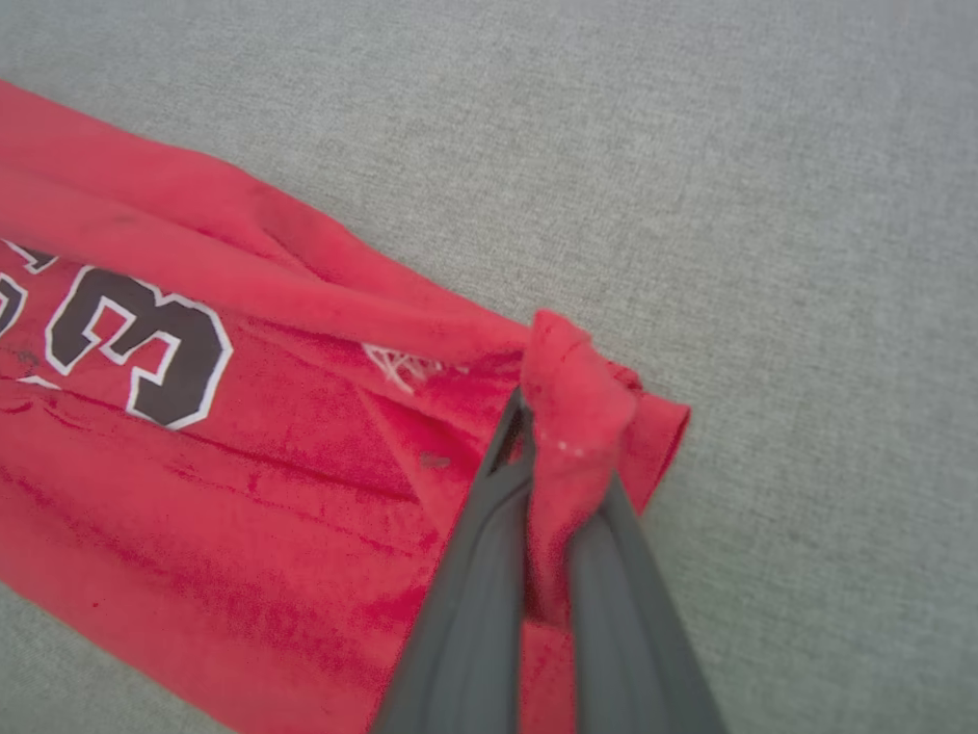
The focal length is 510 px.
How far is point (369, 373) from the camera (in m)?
0.15
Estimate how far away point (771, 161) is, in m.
0.18
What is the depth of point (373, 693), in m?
0.13
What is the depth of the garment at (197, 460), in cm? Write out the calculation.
Physical span ≈ 15.1 cm
Opposite edges: (110, 651), (312, 209)
Apparent span = √((312 - 110)² + (651 - 209)²) = 486 px
Depth = focal length × physical span / apparent span = 510 × 15.1 / 486 = 15.8 cm
